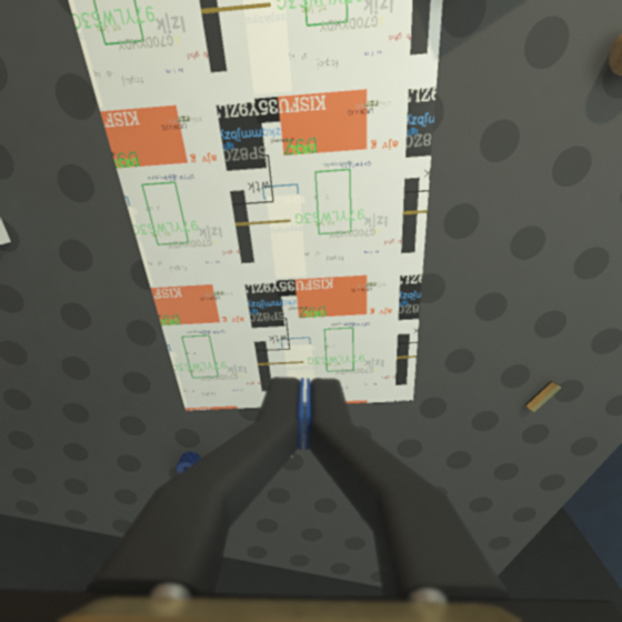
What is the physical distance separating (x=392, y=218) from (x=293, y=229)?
71 mm

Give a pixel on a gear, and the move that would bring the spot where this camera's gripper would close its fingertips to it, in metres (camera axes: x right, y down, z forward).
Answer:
[187, 460], offset (-0.119, 0.119, 0.215)

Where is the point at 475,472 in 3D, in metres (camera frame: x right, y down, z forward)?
(0.168, 0.165, 0.337)

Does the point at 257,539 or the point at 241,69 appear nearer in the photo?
the point at 241,69

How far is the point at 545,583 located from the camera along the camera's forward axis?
1.820m

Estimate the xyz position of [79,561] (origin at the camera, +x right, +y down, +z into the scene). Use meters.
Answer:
(-1.263, 1.366, 1.805)

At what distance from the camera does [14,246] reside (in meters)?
0.247

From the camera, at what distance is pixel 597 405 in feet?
0.983

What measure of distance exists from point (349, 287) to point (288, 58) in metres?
0.151

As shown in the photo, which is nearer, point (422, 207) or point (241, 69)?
point (241, 69)

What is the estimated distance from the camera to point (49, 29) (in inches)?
7.61

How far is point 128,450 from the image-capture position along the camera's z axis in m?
0.332

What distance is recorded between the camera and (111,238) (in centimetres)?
24.3

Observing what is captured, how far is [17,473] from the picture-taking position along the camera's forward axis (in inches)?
13.74

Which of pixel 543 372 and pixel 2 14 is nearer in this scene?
pixel 2 14

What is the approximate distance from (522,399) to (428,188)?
21.0 cm

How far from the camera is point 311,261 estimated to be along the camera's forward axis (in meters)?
0.248

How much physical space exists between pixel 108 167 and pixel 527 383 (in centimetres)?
37.0
